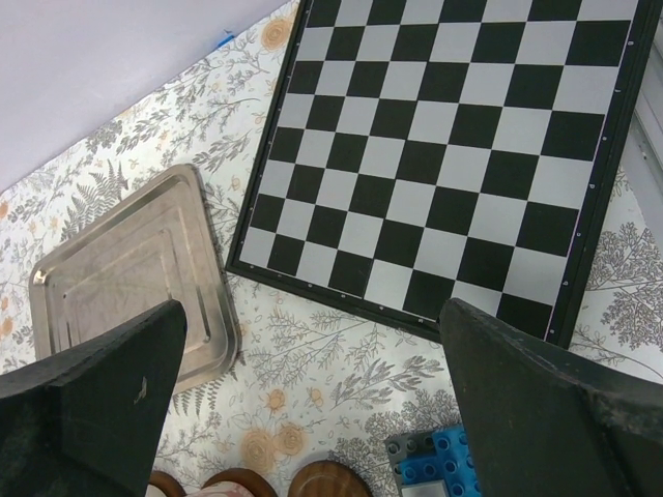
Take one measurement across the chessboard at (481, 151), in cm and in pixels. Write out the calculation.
Real size: about 31.5 cm
Endpoints: (275, 95), (611, 187)
Apparent size = sqrt((611 - 275)^2 + (187 - 95)^2) = 348 px
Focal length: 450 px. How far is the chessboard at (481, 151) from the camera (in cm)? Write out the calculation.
Distance from the camera = focal length * real size / apparent size = 450 * 31.5 / 348 = 40.7 cm
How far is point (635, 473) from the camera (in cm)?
6.0
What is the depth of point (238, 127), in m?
0.514
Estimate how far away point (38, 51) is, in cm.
50.7
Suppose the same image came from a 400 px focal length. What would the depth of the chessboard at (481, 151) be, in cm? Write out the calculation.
Distance from the camera = focal length * real size / apparent size = 400 * 31.5 / 348 = 36.2 cm
